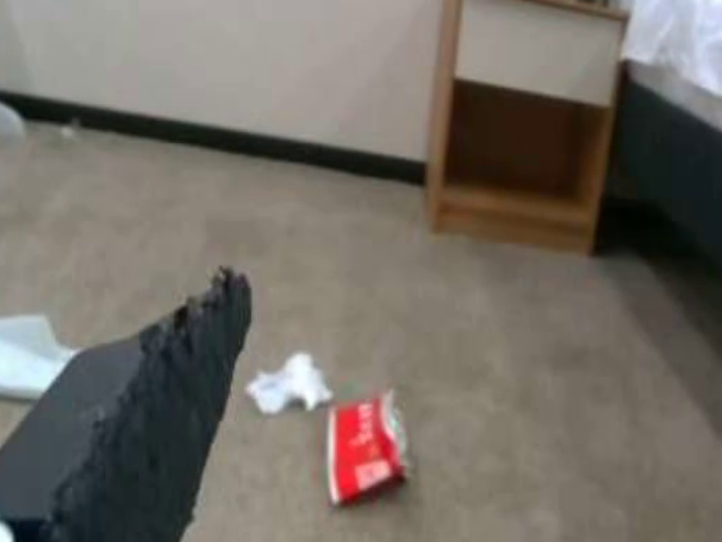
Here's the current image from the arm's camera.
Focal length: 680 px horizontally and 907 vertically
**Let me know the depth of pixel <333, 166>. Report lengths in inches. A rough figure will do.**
74

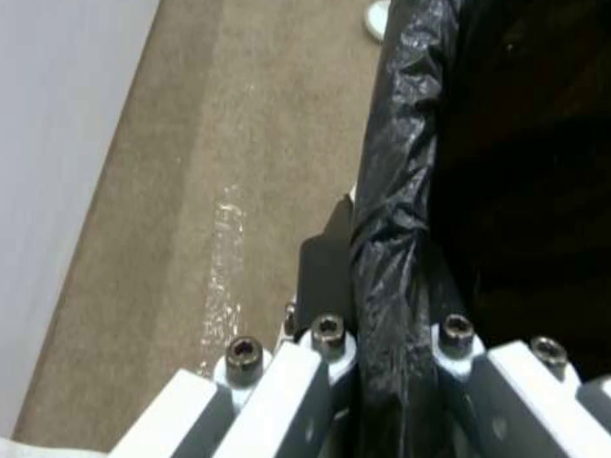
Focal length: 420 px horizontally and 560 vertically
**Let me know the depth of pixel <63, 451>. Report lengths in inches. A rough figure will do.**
19

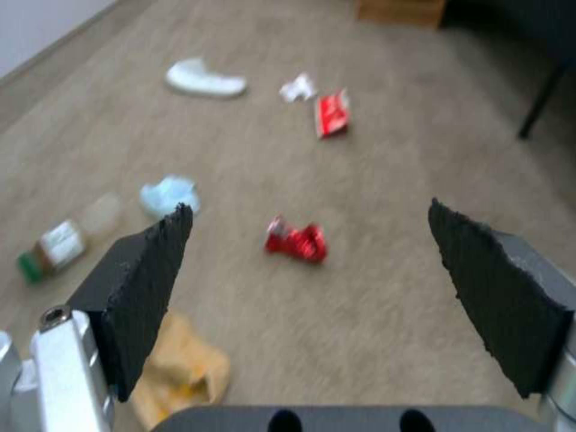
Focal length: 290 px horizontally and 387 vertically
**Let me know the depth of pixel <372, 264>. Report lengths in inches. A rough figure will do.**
23

